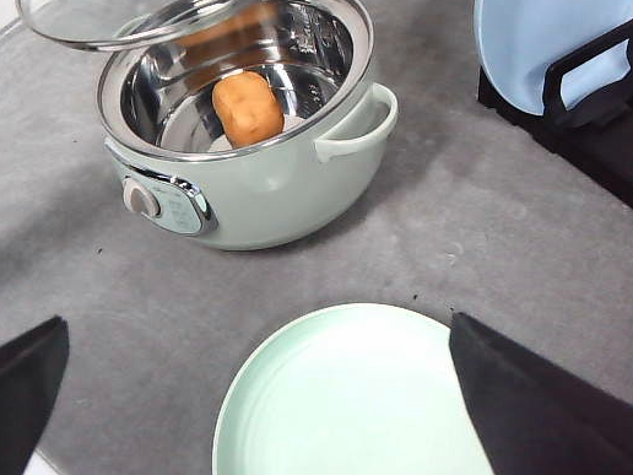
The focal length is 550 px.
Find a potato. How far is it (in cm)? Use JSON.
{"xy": [247, 109], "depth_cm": 47.8}
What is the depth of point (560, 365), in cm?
38.2
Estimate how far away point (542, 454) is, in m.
0.09
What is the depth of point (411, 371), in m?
0.39
